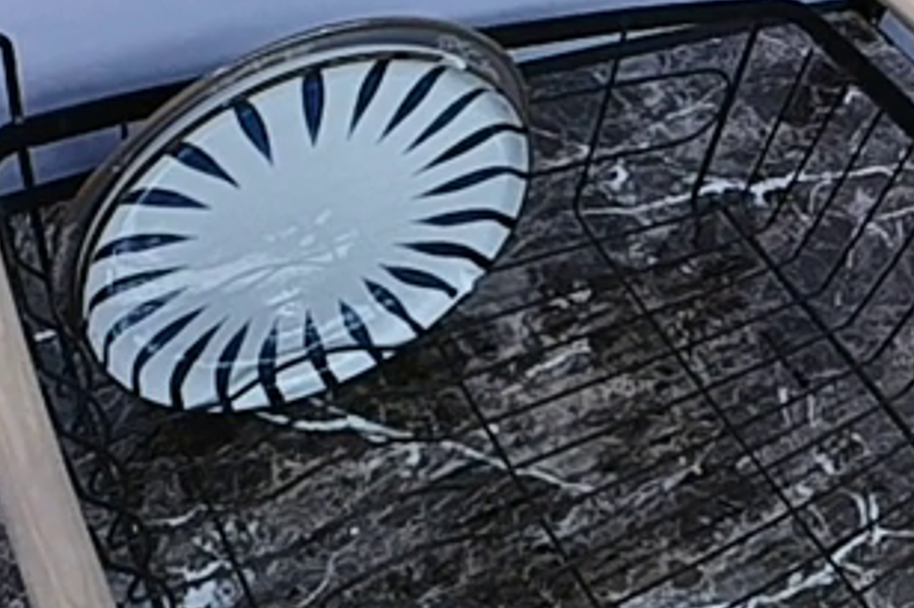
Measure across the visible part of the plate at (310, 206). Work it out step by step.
True size ≈ 20.0 cm
Edges: (80, 328), (523, 106)
Size in pixels = √((523 − 80)² + (328 − 106)²) = 496 px
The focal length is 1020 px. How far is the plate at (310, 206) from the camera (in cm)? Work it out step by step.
Depth = focal length × true size ÷ size in pixels = 1020 × 20.0 ÷ 496 = 41.1 cm
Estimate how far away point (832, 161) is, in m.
0.705
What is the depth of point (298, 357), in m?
0.471
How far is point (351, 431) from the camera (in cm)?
47.6
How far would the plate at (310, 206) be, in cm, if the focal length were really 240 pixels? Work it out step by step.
Depth = focal length × true size ÷ size in pixels = 240 × 20.0 ÷ 496 = 9.7 cm
